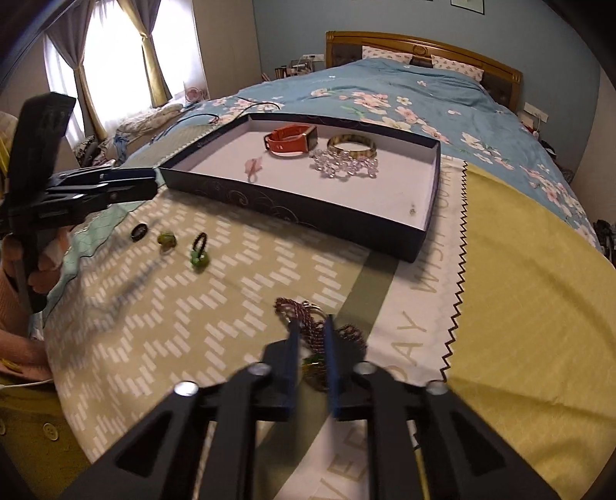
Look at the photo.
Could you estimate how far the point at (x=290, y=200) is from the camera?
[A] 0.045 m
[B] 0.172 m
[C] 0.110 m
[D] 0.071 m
B
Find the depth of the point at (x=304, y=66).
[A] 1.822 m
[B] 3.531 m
A
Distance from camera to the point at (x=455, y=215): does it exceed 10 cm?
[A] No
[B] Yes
B
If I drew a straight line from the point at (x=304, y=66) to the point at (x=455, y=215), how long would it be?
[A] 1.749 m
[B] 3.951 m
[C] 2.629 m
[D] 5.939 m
C
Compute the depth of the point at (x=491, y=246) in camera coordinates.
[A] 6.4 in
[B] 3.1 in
A
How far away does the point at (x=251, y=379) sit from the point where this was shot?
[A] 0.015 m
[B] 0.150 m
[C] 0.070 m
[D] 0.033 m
C
